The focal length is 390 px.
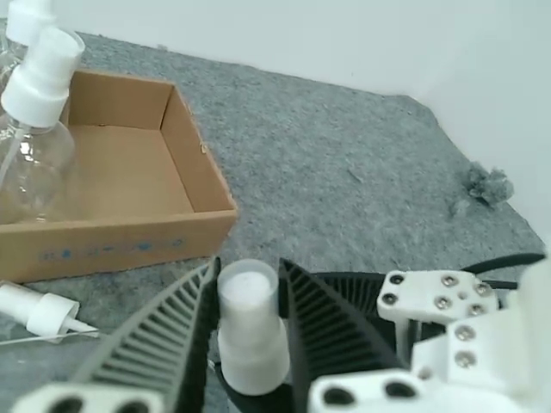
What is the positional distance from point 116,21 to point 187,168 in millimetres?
222

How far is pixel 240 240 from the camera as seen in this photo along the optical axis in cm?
34.1

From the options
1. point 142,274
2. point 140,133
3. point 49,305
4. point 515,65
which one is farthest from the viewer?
point 515,65

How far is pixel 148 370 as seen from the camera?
0.273 ft

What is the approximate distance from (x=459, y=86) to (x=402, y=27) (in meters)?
0.182

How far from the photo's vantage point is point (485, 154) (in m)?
0.686

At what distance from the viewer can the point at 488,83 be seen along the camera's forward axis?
67.0 cm

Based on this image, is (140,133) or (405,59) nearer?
(140,133)

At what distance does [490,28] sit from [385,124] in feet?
0.819

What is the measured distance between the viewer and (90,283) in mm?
258

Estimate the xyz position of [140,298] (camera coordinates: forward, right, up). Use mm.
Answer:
(265, -91, -61)

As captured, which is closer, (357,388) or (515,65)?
(357,388)

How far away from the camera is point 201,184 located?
1.077 ft

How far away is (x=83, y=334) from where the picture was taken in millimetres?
229

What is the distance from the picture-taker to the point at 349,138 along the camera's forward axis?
1.802ft

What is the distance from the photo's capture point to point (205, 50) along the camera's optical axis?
0.509 meters

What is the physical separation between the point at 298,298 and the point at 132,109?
0.958ft

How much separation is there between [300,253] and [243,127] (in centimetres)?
17.6

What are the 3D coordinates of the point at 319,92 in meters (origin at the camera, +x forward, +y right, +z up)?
(0.608, 0.070, 0.181)

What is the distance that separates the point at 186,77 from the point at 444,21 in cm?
44.4

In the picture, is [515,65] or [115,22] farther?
[515,65]

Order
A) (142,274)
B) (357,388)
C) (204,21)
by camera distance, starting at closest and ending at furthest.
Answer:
(357,388) → (142,274) → (204,21)

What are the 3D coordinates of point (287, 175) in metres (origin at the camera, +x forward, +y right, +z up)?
(0.430, 0.013, 0.036)
